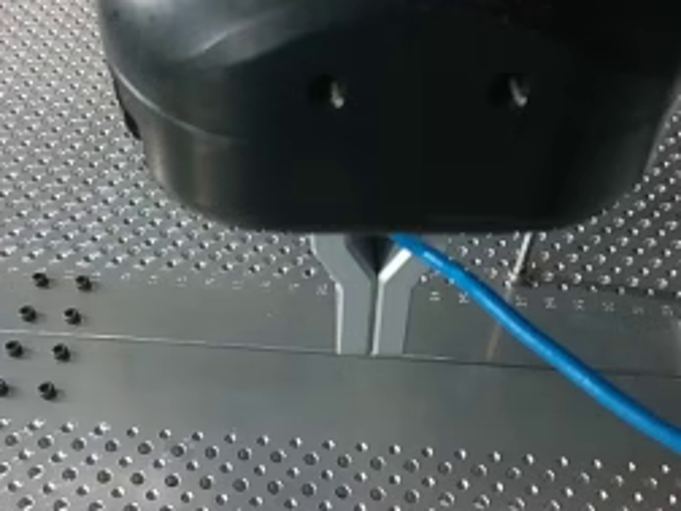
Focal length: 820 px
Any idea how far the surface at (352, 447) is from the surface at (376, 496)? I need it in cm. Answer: 3.3 cm
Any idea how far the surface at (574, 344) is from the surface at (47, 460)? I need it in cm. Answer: 34.4 cm
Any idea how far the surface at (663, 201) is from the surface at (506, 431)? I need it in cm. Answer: 25.9 cm
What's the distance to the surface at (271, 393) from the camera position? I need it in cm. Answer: 51.5 cm
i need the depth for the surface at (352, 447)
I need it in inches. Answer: 19.4 in
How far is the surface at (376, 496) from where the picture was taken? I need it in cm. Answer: 47.4 cm
